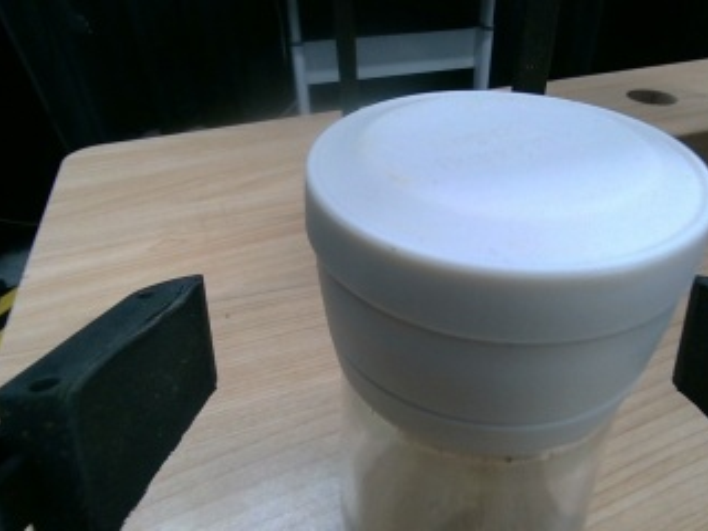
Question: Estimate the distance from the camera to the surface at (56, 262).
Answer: Around 25.1 cm

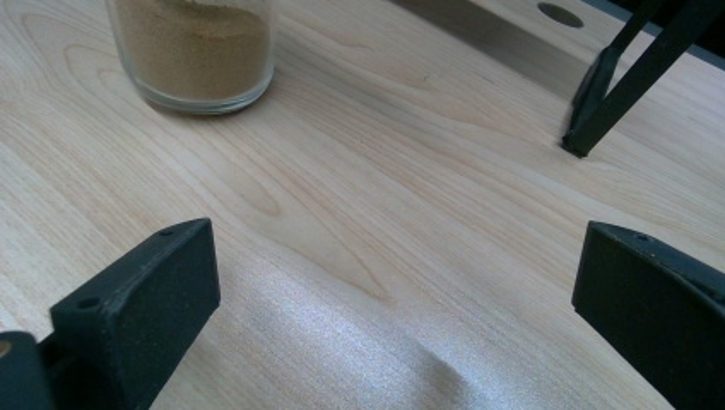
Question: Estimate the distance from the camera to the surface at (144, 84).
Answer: Around 16.7 cm

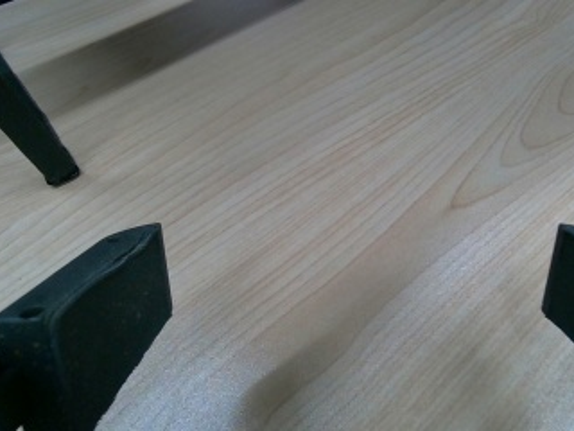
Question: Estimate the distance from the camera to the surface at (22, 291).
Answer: Around 16.9 cm

